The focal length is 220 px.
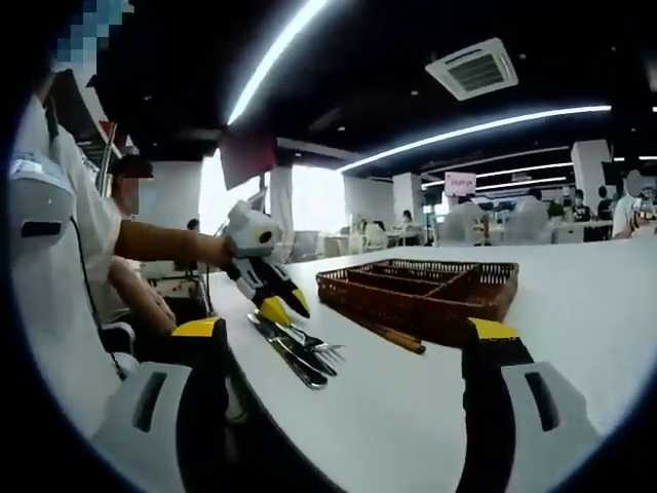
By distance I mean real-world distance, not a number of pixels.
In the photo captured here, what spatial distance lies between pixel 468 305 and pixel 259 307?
0.269 m

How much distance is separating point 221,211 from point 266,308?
3.972 m

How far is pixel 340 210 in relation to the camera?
494.4 cm

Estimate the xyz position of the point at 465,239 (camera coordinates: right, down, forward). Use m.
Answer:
(1.258, 0.113, 1.927)

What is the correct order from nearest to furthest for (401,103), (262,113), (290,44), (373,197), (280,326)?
1. (280,326)
2. (262,113)
3. (290,44)
4. (401,103)
5. (373,197)

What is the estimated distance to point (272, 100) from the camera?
8.139 ft

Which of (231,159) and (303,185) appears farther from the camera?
(303,185)

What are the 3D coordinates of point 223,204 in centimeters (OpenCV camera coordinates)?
(-218.1, -44.1, 363.5)

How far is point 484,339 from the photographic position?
71mm

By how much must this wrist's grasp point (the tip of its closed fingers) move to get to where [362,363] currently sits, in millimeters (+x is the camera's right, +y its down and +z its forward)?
(13, 87, 70)

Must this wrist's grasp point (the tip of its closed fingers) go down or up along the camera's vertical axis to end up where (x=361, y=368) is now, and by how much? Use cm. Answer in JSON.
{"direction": "down", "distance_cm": 8.7}

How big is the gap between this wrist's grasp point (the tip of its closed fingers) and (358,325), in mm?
191

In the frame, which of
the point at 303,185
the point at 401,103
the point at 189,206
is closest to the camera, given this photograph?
the point at 401,103

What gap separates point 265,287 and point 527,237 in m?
2.308

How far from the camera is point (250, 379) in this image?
162 millimetres

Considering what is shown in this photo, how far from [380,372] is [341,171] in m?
5.082

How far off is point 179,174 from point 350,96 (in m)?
3.395

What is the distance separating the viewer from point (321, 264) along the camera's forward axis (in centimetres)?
87.3

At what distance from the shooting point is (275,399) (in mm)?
138

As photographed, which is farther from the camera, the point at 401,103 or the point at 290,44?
the point at 401,103

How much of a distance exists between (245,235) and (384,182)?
18.789ft

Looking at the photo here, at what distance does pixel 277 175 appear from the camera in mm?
4241

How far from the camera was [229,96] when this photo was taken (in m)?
2.141

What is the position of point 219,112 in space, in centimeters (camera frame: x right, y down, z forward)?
(-172.9, -166.0, 243.6)

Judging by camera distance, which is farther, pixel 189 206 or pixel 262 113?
pixel 189 206

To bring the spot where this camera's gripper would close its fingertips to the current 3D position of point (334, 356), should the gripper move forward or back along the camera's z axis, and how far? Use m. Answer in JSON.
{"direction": "forward", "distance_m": 0.086}

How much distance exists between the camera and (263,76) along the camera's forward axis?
1.874 meters
